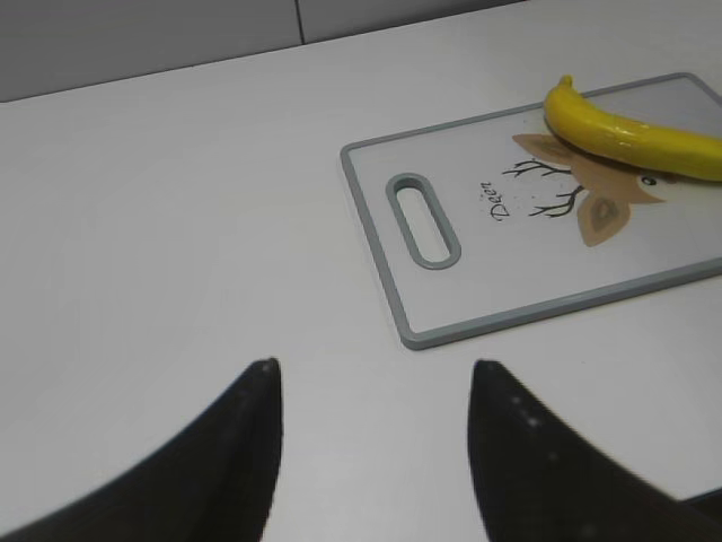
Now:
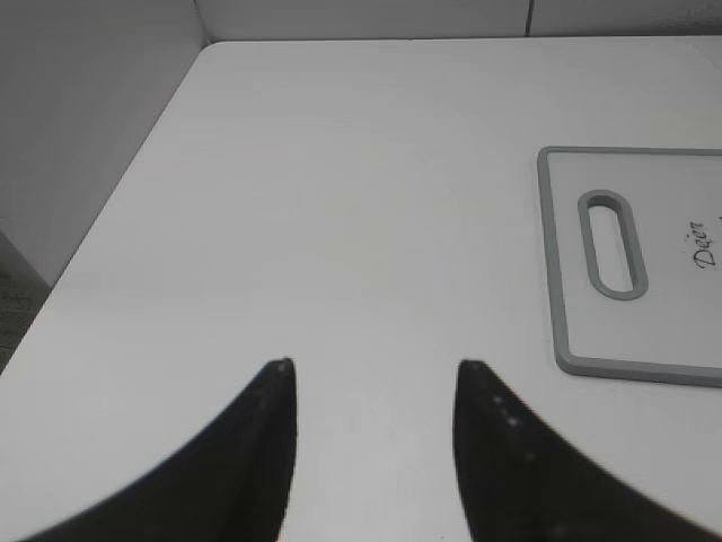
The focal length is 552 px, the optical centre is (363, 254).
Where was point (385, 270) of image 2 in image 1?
[221, 305]
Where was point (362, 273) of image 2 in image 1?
[198, 315]
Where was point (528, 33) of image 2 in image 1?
[304, 41]
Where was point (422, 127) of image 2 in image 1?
[224, 151]
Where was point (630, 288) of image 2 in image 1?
[447, 256]
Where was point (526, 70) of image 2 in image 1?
[310, 76]
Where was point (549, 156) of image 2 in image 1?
[350, 153]
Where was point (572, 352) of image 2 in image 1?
[413, 330]
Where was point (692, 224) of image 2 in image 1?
[482, 184]
